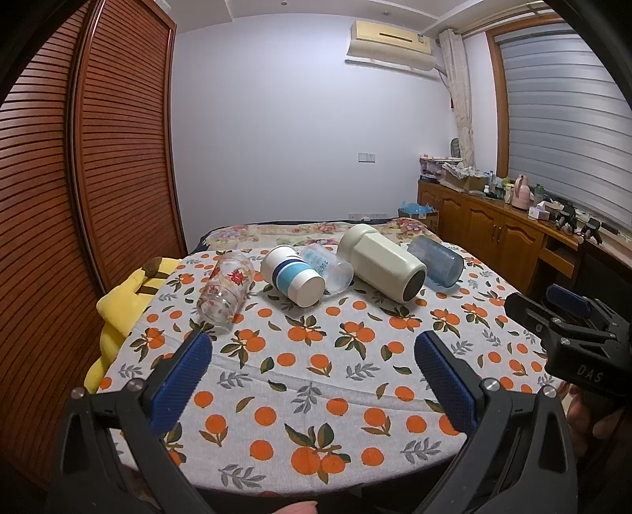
depth to the yellow plush at x=126, y=301 ... 0.44 m
range the big cream mug at x=381, y=267 to the point at x=435, y=223 ... 1.92 m
the point at x=332, y=181 or the point at x=439, y=263 in front ... the point at x=439, y=263
depth diff the big cream mug at x=381, y=267 - the orange-print cloth at x=316, y=380 ... 0.11 m
farther from camera (the blue-grey tumbler at x=437, y=261 vs the point at x=213, y=130) ... the point at x=213, y=130
